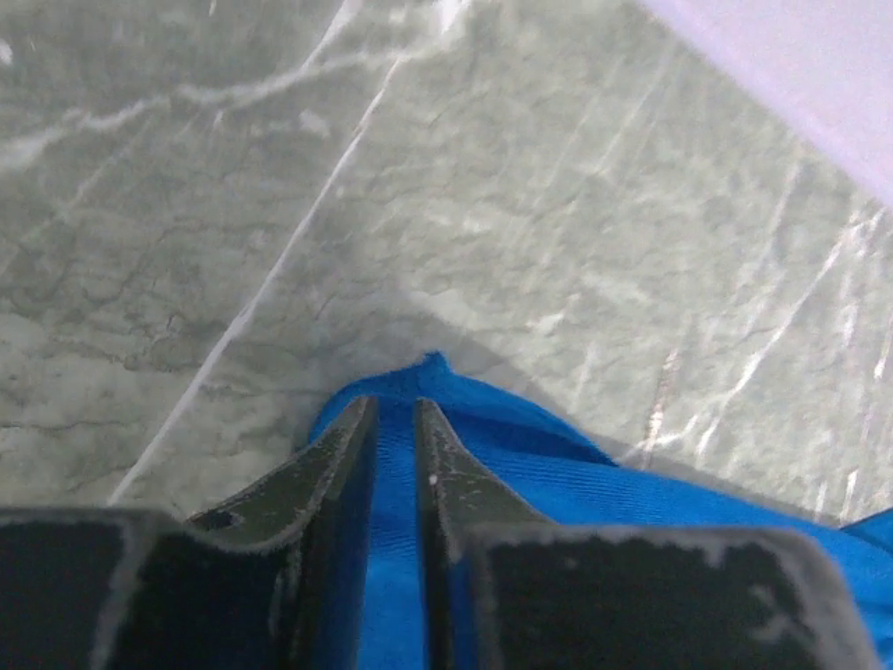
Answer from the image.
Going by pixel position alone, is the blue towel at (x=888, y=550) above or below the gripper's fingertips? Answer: below
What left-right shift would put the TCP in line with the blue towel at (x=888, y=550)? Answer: 33 mm to the right
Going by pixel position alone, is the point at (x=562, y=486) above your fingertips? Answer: no
